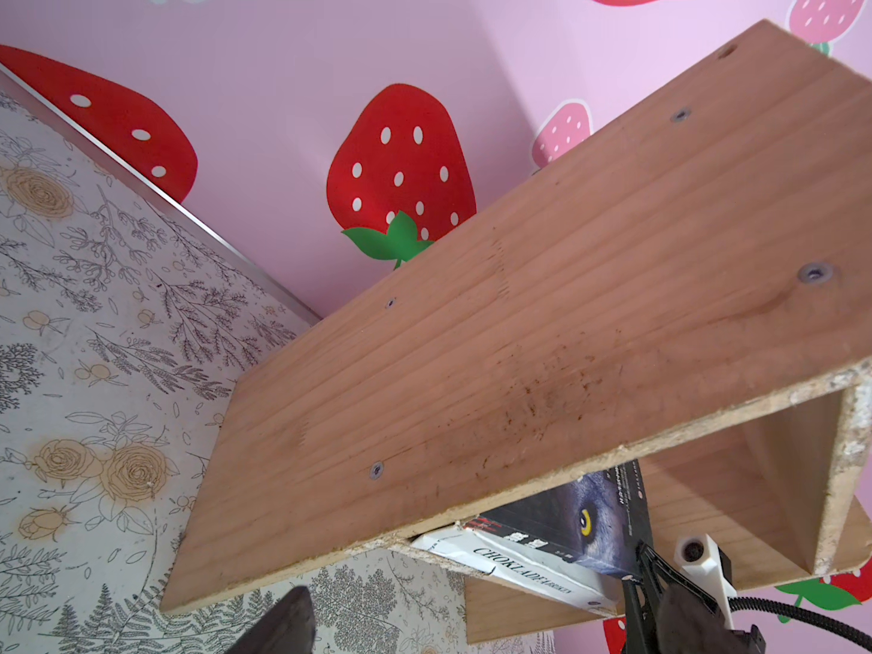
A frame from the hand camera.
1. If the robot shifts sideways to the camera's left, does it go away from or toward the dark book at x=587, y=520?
away from
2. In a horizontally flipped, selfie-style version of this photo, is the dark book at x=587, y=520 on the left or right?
left
